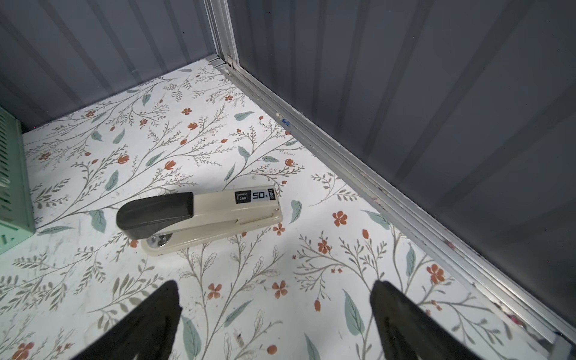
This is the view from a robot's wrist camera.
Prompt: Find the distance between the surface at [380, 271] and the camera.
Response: 19.8 centimetres

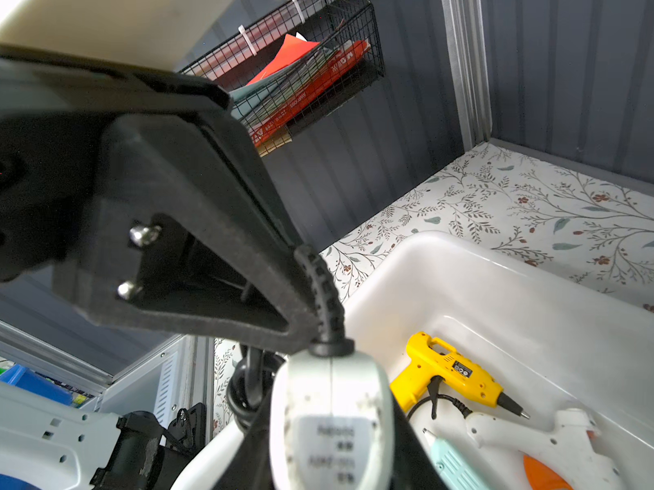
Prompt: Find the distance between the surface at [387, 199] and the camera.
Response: 67.2 centimetres

